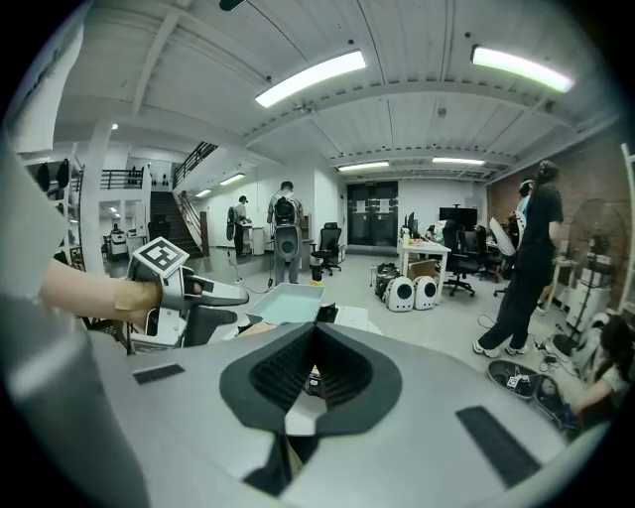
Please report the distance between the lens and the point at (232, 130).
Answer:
2.02 meters
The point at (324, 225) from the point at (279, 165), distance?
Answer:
1.95 meters
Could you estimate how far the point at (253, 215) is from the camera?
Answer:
4.02 meters
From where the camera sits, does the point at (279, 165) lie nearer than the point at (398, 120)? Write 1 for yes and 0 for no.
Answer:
0
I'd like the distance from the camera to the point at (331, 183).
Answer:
3.88 meters
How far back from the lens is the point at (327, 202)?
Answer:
3.75 meters
